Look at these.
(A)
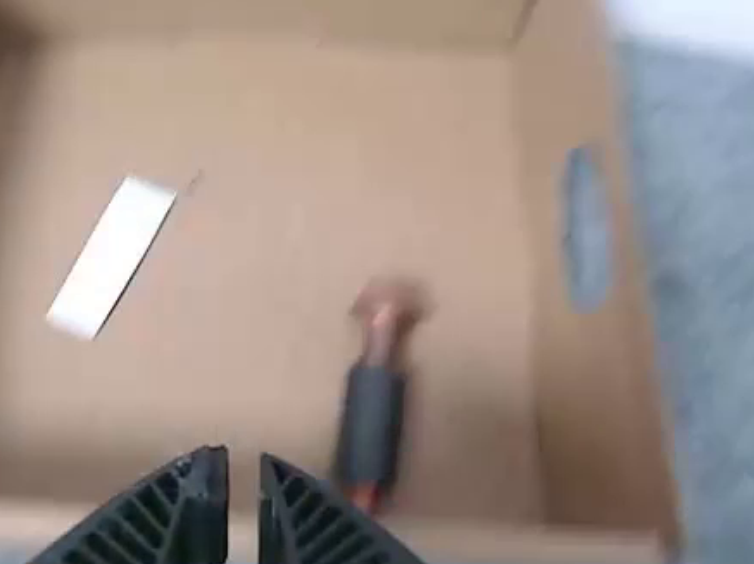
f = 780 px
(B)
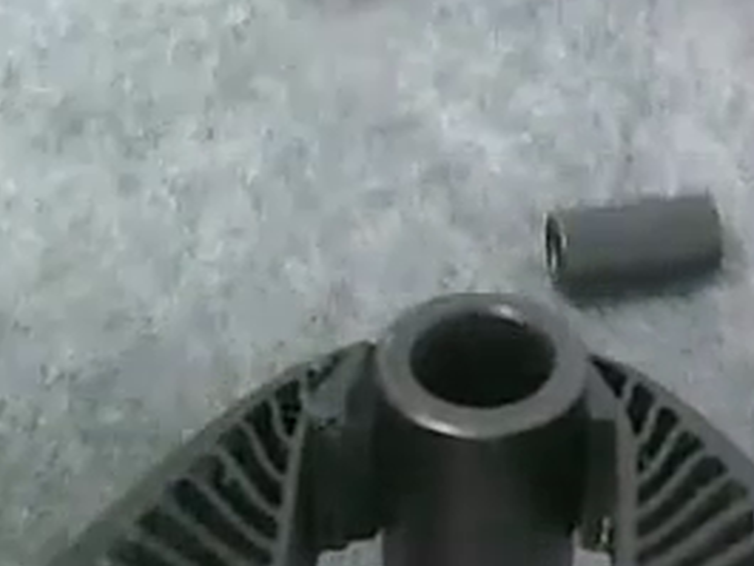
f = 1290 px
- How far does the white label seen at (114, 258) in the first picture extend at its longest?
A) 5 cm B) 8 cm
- A) 5 cm
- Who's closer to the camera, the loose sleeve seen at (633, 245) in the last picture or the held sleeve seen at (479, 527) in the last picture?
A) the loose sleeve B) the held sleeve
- B) the held sleeve
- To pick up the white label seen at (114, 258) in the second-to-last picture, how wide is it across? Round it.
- 2 cm.
